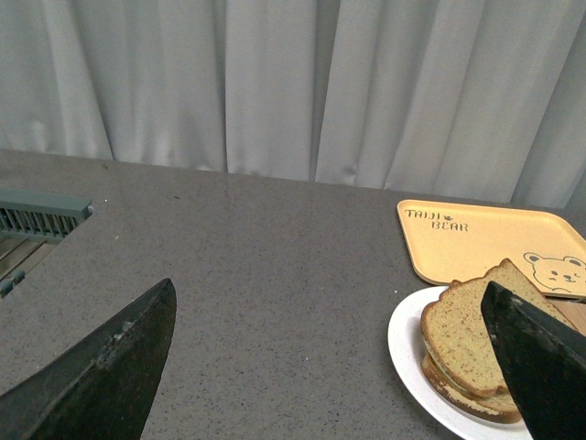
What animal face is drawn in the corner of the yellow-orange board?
A simple outline of a bear's face is drawn on it.
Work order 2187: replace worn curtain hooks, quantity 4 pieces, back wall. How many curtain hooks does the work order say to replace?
The work order says to replace 4 pieces.
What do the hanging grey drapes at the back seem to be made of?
They seem to be made of fabric.
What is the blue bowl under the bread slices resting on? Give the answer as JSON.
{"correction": "The bread is on a white plate, not in a blue bowl", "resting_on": "a dark grey speckled surface"}
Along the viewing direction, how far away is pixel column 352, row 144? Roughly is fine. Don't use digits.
Sixty-nine centimetres.
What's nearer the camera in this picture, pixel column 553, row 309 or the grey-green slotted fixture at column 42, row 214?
Pixel column 553, row 309.
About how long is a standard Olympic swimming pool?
50 metres
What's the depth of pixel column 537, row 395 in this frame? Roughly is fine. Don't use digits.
Eight centimetres.
